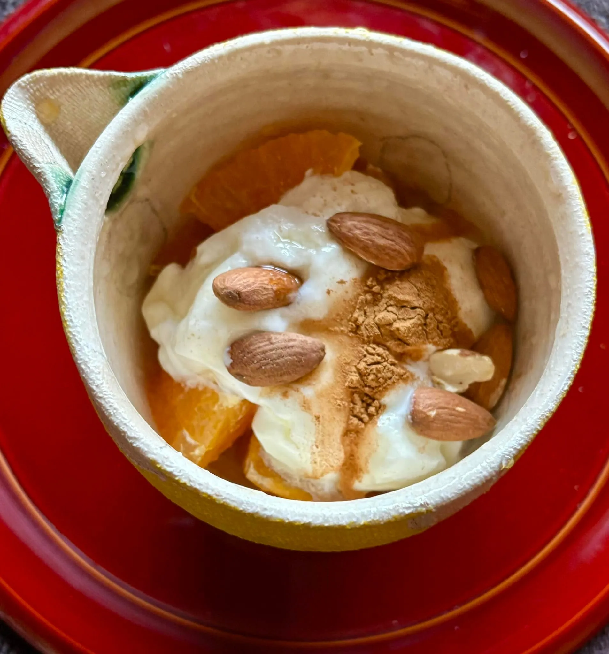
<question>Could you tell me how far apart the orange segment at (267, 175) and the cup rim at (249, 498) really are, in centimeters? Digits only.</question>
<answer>8.4</answer>
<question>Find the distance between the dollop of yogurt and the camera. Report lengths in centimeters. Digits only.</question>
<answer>22.4</answer>
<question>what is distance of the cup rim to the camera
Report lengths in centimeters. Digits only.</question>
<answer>18.5</answer>
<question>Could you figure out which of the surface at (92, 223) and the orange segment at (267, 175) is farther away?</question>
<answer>orange segment at (267, 175)</answer>
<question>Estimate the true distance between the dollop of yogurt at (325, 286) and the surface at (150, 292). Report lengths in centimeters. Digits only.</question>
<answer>4.3</answer>
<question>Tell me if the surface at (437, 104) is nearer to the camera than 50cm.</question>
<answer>yes</answer>
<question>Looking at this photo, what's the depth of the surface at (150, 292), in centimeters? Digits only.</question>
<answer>23.8</answer>
